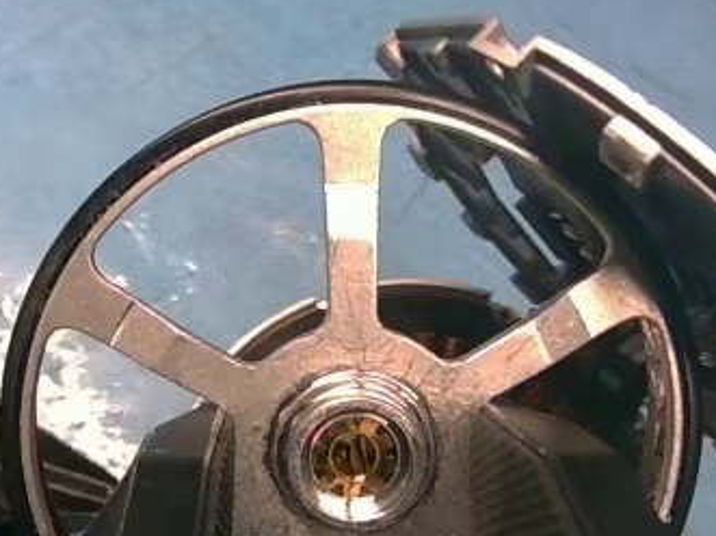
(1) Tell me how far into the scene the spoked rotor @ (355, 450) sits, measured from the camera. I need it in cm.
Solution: Roughly 9.9 cm.
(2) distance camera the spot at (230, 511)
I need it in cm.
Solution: Looks like 8.1 cm.
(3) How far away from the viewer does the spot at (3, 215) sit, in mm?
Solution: 222 mm from the camera.
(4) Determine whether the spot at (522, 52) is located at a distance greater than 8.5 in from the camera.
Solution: nope
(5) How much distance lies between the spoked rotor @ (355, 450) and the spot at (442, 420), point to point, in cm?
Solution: About 1.1 cm, straight-line.
